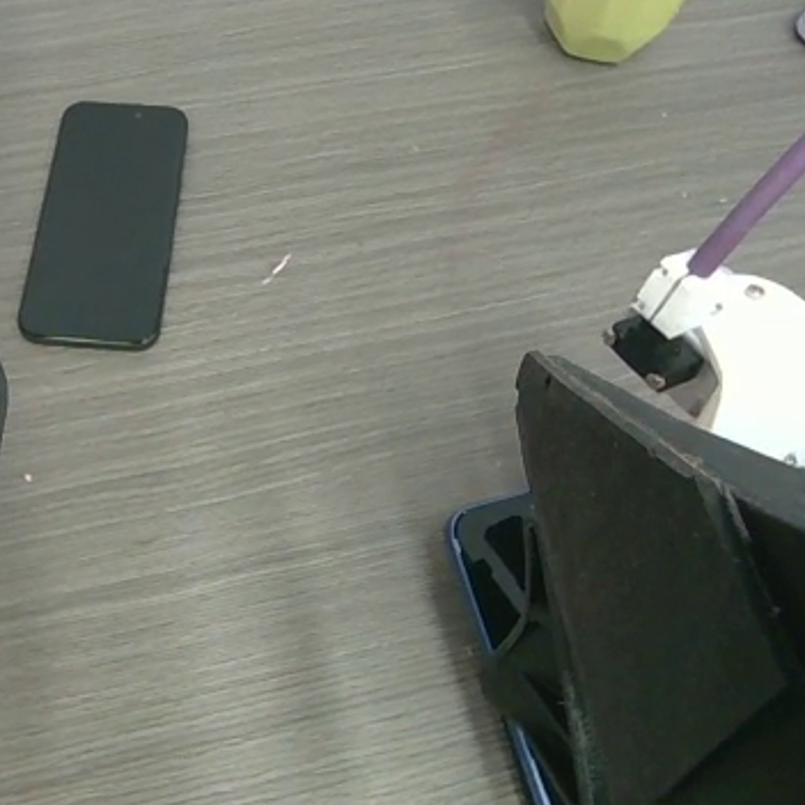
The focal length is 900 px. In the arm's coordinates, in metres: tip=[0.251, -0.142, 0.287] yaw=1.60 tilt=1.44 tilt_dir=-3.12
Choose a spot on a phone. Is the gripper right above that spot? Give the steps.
Phone: at (111, 196)
Going straight down, the gripper lands at: (238, 651)
Offset right in the image ≈ -0.072 m
Offset up in the image ≈ 0.223 m
Image right, in the arm's axes = (cos(yaw), sin(yaw)) = (cos(1.60), sin(1.60)) = (-0.029, 1.000)
Image up, in the arm's axes = (-sin(yaw), cos(yaw)) = (-1.000, -0.029)
Move = offset right × image right + offset up × image up = -0.072 × (-0.029, 1.000) + 0.223 × (-1.000, -0.029) = (-0.221, -0.078) m
Goal = tip + move = (0.251, -0.142) + (-0.221, -0.078) = (0.030, -0.220) m
Distance to move = √((-0.221)² + (-0.078)²) = 0.234 m
Lined up (within 0.02 m)? 0.234 ≥ 0.02, so no
